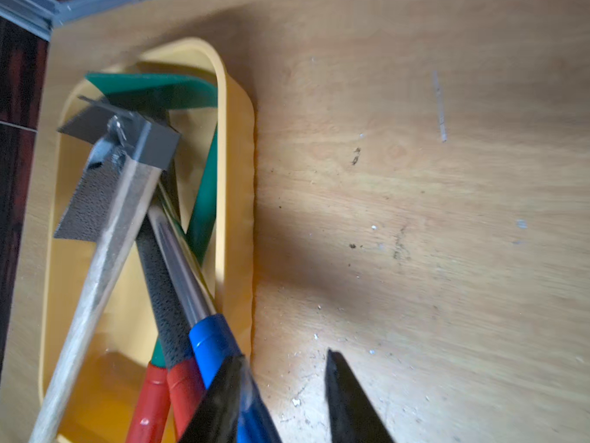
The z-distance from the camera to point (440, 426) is 22 cm.
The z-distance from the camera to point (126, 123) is 24 cm.
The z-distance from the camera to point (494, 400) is 20 cm.
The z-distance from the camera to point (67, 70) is 44 cm.
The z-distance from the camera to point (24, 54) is 50 cm.
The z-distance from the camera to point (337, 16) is 25 cm.
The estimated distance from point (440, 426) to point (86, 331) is 28 cm.
